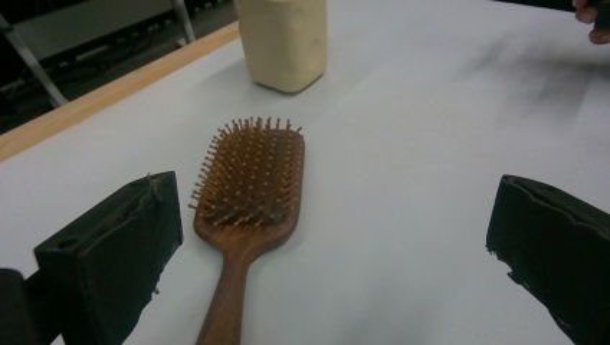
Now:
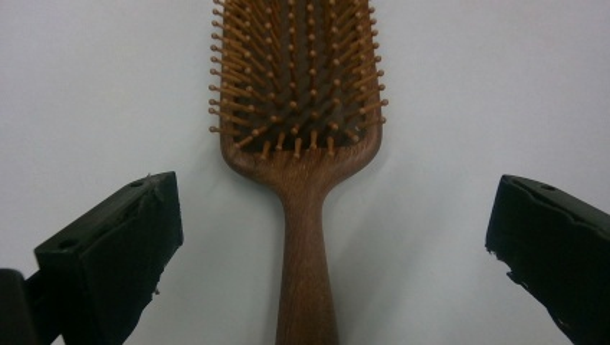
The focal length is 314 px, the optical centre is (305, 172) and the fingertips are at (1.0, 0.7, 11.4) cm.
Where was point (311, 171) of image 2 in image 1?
[246, 238]
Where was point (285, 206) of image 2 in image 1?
[224, 259]
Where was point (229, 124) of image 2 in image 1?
[202, 206]
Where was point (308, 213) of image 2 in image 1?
[238, 263]
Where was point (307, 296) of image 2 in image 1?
[222, 316]
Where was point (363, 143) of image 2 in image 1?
[283, 224]
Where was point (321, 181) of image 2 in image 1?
[251, 246]
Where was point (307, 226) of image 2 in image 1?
[235, 272]
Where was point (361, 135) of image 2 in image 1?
[282, 219]
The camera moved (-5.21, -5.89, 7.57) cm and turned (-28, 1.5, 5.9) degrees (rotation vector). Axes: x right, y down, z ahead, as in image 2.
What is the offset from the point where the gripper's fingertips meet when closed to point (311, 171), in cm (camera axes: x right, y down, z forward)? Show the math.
Same point in image 1: (246, 238)
Lens distortion: small
Corrected for the turn = (246, 238) rotated by (28, -1.5, -5.9) degrees = (236, 88)
Disparity in y = 88 - 171 = -83 px
Pixels from centre = 88 - 172 = -84 px
Depth = (focal length × move down - pixels from centre × move ahead) / disparity = (314 × (-5.89) - (-84) × 7.57) / (-83) = (-1849.46 - (-635.88)) / (-83) = -1213.58 / (-83) = 14.6 cm
Right of the camera = (x - centre x) × depth / focal length = (311 - 305) × 14.6 / 314 = 0.3 cm
Down from the camera = (y - centre y) × depth / focal length = (171 - 172) × 14.6 / 314 = 0.0 cm
From the fingertips = (right, down, depth) - fingertips = (0.3, 0.0, 14.6) - (1.0, 0.7, 11.4) = (-0.7, -0.7, 3.2) cm
Between the fingers? no
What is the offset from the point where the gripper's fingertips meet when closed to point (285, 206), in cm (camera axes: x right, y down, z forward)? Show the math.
Same point in image 1: (224, 259)
Lens distortion: small
Corrected for the turn = (224, 259) rotated by (28, -1.5, -5.9) degrees = (218, 111)
Disparity in y = 111 - 206 = -95 px
Pixels from centre = 111 - 172 = -61 px
Depth = (focal length × move down - pixels from centre × move ahead) / disparity = (314 × (-5.89) - (-61) × 7.57) / (-95) = (-1849.46 - (-461.77)) / (-95) = -1387.69 / (-95) = 14.6 cm
Right of the camera = (x - centre x) × depth / focal length = (285 - 305) × 14.6 / 314 = -0.9 cm
Down from the camera = (y - centre y) × depth / focal length = (206 - 172) × 14.6 / 314 = 1.6 cm
From the fingertips = (right, down, depth) - fingertips = (-0.9, 1.6, 14.6) - (1.0, 0.7, 11.4) = (-1.9, 0.9, 3.2) cm
Between the fingers? no
